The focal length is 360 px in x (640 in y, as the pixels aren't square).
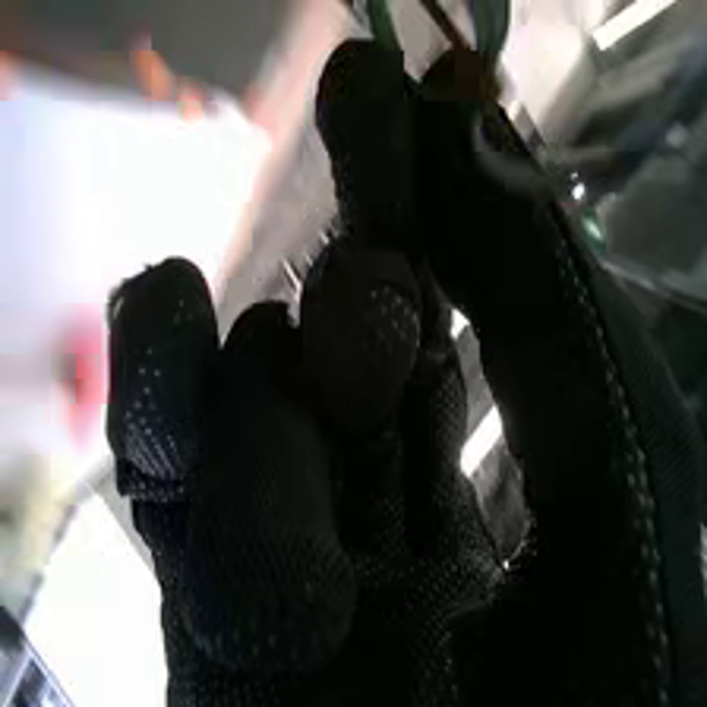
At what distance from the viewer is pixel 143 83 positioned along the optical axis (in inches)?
8.04

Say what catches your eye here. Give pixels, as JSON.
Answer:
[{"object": "green stem", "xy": [383, 23]}]
